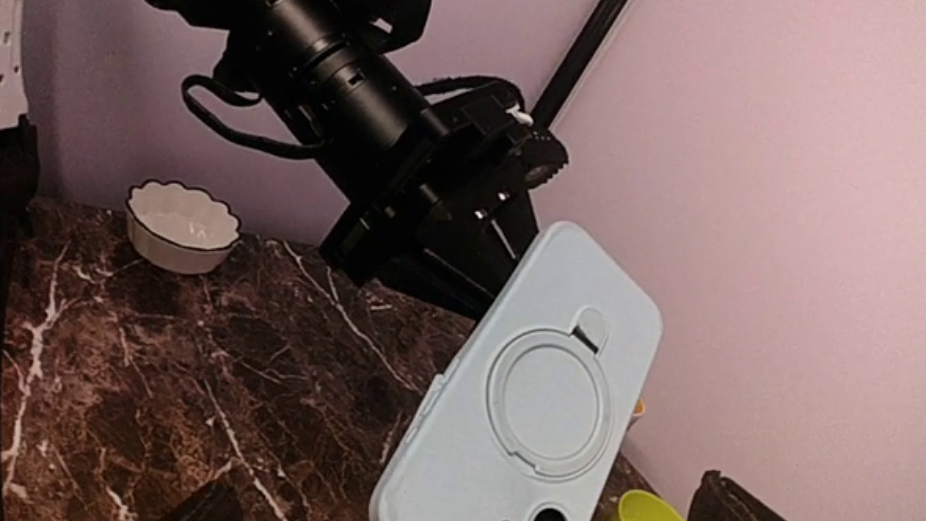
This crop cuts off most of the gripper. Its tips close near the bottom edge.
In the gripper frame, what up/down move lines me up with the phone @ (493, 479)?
down by 5.3 centimeters

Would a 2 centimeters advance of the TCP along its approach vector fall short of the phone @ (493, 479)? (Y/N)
Y

